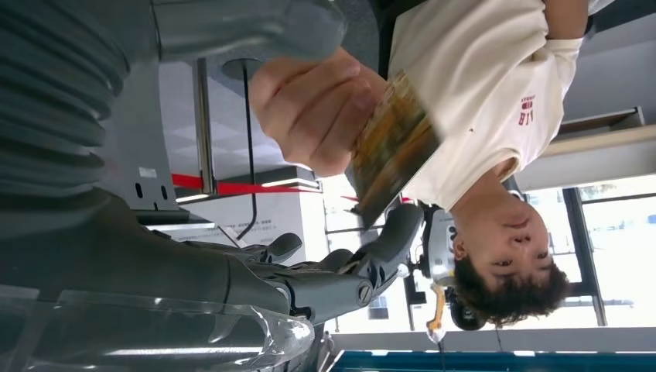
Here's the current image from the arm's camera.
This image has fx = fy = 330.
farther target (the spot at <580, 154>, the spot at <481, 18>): spot at <580, 154>
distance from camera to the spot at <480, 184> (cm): 67
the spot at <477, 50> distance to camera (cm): 64
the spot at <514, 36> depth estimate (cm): 65
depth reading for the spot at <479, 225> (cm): 65
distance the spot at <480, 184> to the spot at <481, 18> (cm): 32
